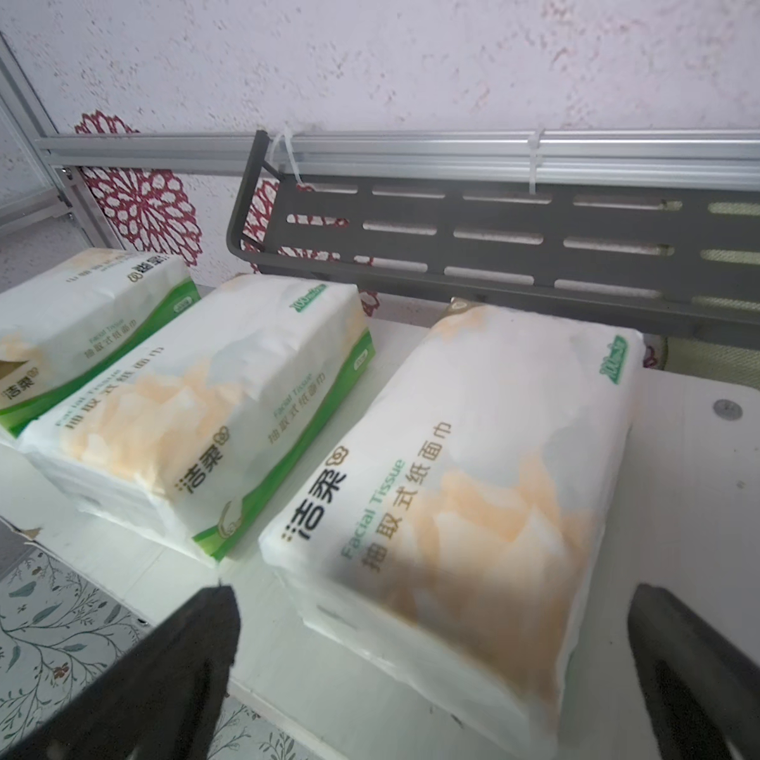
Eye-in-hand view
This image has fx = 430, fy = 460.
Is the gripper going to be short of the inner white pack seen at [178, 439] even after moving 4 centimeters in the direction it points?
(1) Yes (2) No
1
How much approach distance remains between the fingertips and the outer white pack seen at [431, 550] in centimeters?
1.6 centimeters
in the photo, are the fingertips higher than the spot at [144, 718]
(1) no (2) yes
2
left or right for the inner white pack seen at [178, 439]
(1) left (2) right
1
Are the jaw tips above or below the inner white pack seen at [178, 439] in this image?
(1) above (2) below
2
